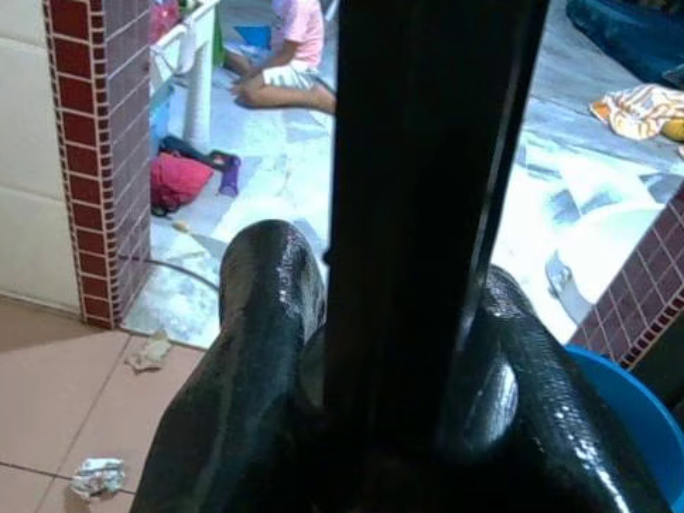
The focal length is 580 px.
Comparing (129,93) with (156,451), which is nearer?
(156,451)

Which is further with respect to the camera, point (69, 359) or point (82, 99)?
point (69, 359)

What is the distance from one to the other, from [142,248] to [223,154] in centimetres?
51.9

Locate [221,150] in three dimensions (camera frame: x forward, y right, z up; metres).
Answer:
(1.563, -0.330, 0.288)

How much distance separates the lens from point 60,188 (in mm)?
856

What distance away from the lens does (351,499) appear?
0.205 feet

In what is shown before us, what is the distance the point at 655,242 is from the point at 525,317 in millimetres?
1032

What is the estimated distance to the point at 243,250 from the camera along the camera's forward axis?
9.1 centimetres

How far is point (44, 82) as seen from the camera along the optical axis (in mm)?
747

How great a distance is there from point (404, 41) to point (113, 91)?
0.807m

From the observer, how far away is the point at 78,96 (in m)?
0.746

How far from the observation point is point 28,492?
0.804 metres

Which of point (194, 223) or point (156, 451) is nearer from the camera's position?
point (156, 451)

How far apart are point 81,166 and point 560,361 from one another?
862 mm

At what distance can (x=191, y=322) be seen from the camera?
1080 millimetres

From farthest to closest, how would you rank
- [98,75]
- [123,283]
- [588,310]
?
[588,310] > [123,283] > [98,75]

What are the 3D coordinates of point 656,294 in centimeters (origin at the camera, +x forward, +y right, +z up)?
(93.5, 50.7, -6.2)

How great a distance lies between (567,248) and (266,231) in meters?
1.377

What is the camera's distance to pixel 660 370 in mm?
967

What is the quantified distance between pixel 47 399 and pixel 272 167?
2.759 feet

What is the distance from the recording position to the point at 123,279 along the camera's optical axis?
3.268 ft

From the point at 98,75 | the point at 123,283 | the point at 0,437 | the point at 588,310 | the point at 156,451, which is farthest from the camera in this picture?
the point at 588,310

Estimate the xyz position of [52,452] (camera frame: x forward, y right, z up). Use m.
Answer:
(0.849, -0.432, -0.294)
